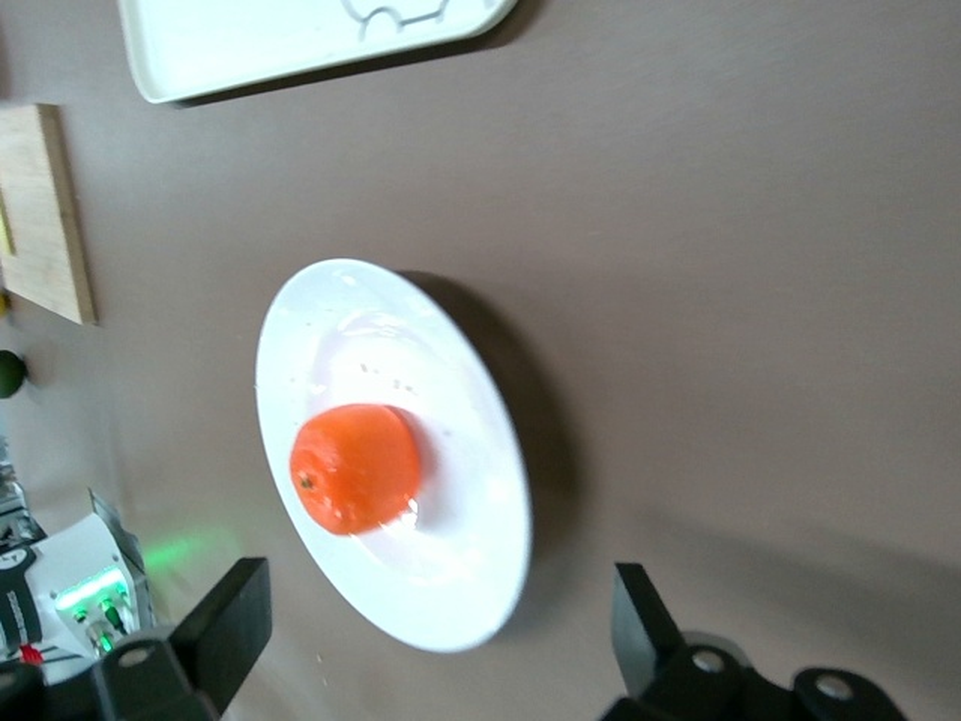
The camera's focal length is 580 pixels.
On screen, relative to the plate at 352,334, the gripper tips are lower.
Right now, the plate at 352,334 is 20.9 centimetres from the gripper tips.
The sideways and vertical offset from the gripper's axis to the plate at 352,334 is 6.6 centimetres to the left and 5.5 centimetres up.
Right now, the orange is 14.8 centimetres from the gripper tips.
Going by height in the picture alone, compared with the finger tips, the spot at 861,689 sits lower.
